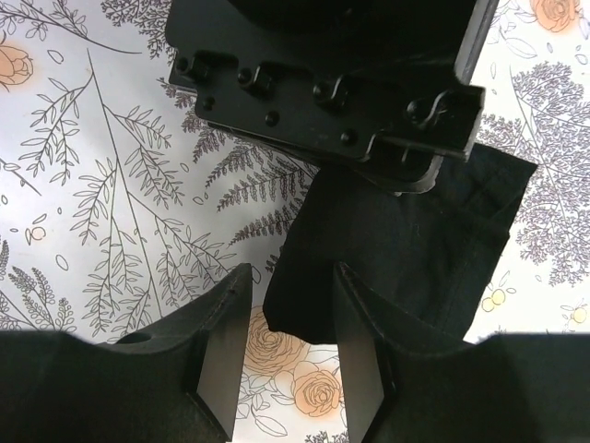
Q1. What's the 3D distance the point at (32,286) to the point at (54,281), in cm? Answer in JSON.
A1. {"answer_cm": 1.0}

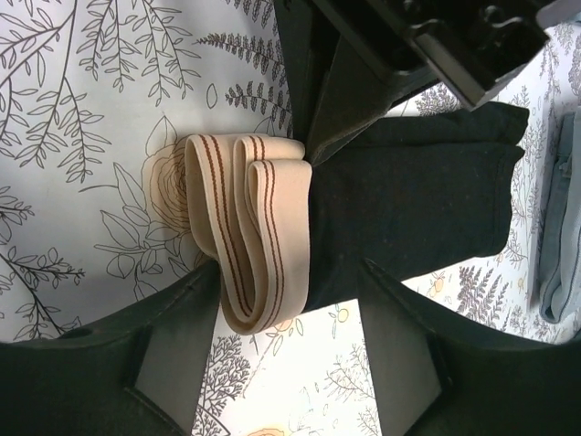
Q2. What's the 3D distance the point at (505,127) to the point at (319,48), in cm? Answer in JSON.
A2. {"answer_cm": 17.5}

